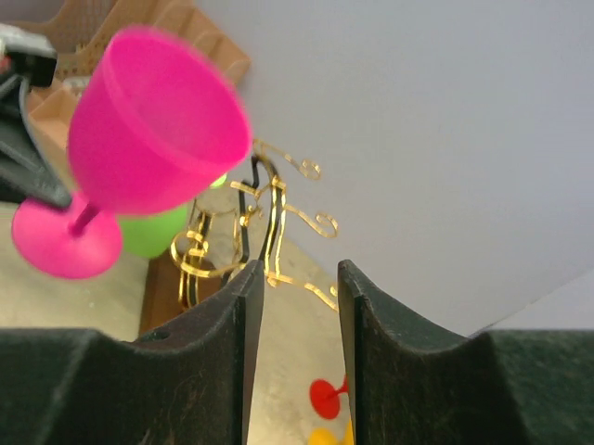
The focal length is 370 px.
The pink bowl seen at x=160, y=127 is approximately 10.0 centimeters in width.
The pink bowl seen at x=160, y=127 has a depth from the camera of 21.0 centimeters.
